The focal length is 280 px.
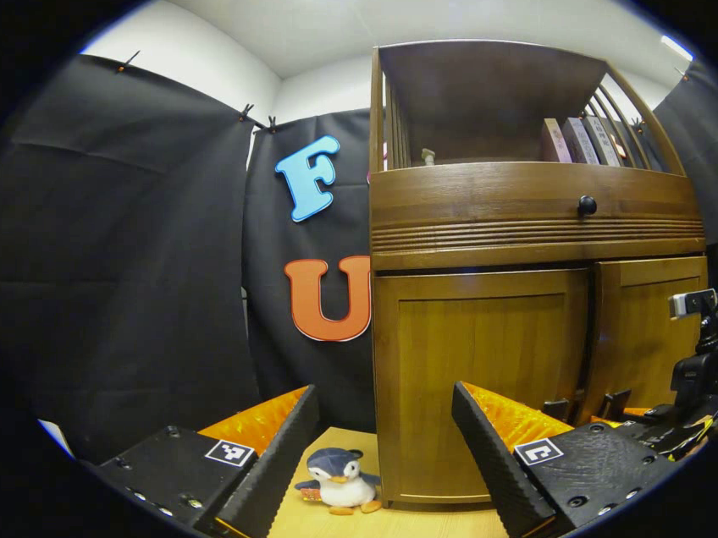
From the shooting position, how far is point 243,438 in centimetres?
8.2

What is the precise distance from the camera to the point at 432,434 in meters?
0.288

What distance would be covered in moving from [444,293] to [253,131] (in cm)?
109.6

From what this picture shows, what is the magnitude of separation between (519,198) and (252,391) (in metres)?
1.000

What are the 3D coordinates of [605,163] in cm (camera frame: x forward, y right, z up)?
(37.9, 55.4, 28.2)

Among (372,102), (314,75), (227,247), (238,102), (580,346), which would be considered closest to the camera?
(580,346)

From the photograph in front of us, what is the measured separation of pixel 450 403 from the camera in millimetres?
282

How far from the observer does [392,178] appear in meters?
0.312

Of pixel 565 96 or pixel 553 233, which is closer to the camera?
pixel 553 233

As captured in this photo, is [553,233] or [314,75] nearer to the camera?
[553,233]

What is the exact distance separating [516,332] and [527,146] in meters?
0.695

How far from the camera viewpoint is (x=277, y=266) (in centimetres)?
87.1

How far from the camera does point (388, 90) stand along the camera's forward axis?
49.3 centimetres

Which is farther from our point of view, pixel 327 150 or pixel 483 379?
pixel 327 150

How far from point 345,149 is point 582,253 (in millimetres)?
829

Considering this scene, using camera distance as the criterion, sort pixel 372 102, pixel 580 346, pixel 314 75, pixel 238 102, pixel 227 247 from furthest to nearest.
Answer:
pixel 314 75 → pixel 238 102 → pixel 227 247 → pixel 372 102 → pixel 580 346

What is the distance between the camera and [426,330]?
0.950ft

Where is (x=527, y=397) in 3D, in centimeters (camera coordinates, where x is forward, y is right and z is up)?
(25.4, 20.4, -18.5)

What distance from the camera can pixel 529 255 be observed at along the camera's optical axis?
0.250 meters

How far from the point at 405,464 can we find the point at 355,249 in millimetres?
660

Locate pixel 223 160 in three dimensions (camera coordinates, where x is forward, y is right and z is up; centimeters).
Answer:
(78.9, -48.5, 42.1)

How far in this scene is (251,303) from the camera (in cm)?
89.0

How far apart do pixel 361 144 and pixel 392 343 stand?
0.805 meters
